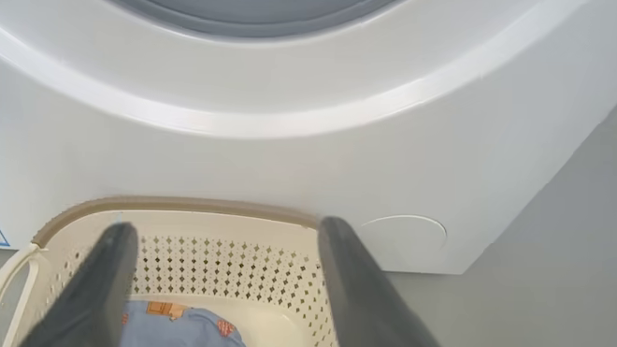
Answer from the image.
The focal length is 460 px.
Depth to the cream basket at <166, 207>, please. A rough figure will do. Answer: 38 cm
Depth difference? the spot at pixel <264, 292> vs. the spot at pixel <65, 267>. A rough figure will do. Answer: 10 cm
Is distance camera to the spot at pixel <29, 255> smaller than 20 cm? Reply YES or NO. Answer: NO
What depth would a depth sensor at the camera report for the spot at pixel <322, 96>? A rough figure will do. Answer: 34 cm
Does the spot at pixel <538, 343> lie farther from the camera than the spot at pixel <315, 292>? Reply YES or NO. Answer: YES
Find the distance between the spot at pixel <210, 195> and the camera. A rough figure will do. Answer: 39 cm
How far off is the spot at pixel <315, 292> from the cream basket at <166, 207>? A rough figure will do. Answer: 16 cm
